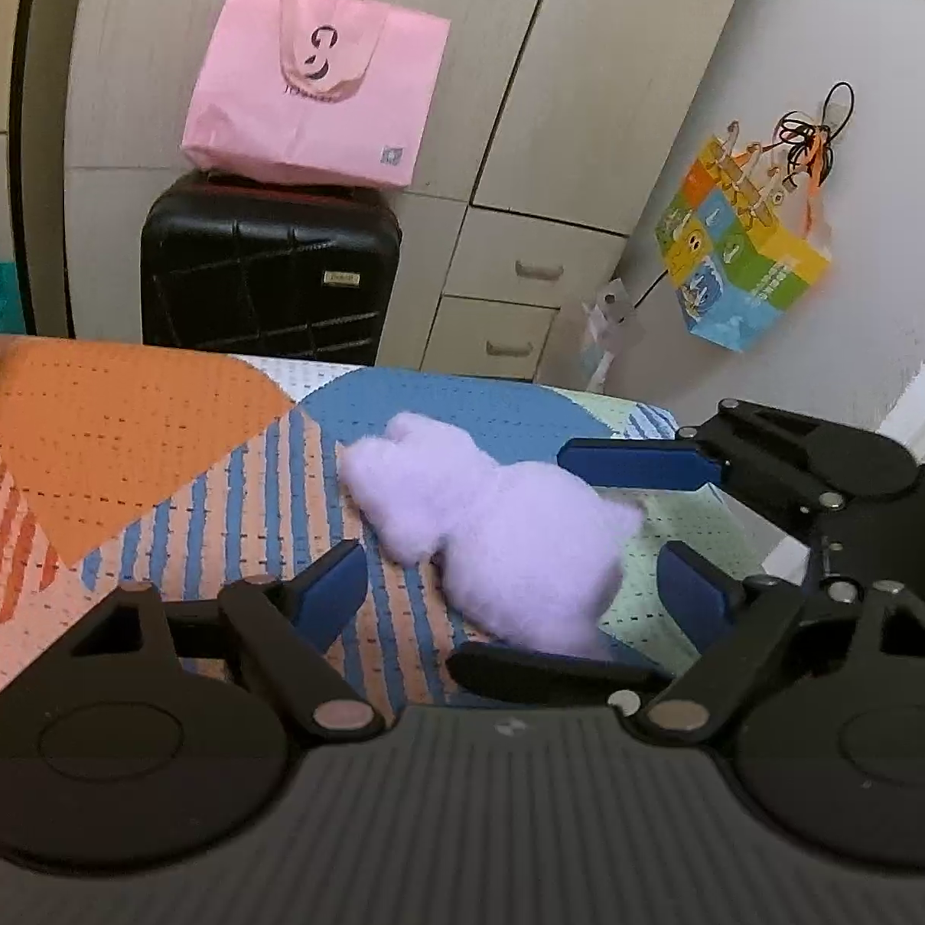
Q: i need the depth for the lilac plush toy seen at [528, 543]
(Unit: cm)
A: Its depth is about 17.5 cm.
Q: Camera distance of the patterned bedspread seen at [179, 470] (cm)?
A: About 18.8 cm.
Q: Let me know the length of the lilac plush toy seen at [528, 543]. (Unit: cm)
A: Maybe 10.0 cm.
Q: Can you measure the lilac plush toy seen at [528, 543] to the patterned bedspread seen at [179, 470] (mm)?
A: Roughly 131 mm in a straight line.
